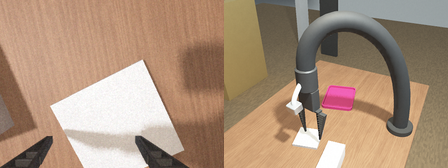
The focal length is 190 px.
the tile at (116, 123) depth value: 15.1 cm
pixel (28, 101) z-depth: 15.4 cm
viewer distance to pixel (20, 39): 14.9 cm
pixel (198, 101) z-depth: 16.1 cm
